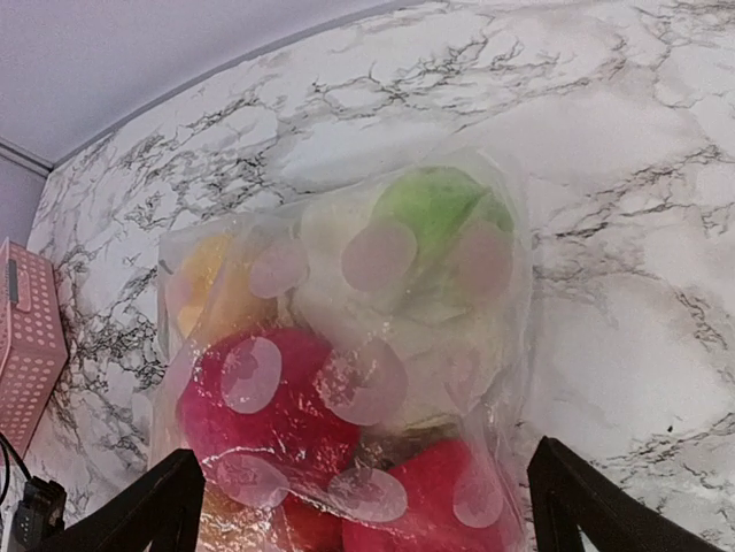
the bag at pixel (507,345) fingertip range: 117mm.
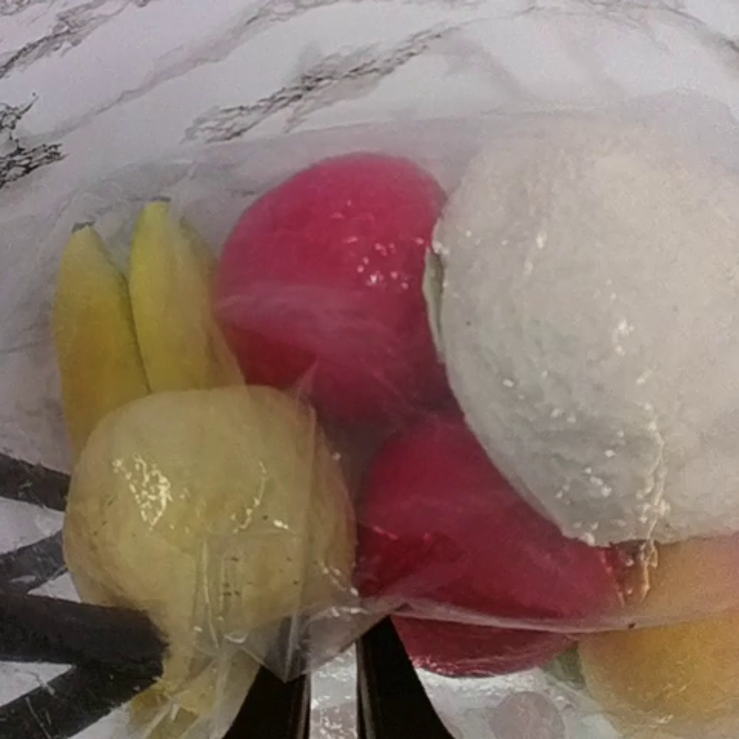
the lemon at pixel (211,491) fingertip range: 37mm.
